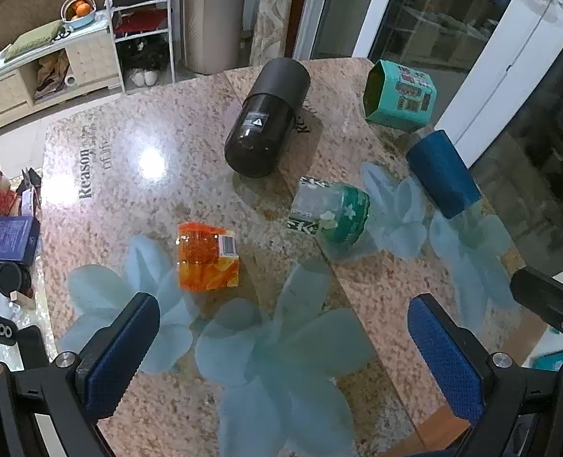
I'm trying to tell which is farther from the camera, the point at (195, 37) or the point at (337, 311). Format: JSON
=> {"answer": "point at (195, 37)"}
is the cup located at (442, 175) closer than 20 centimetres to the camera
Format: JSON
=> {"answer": false}
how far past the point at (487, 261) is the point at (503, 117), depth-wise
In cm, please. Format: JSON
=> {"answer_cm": 20.9}
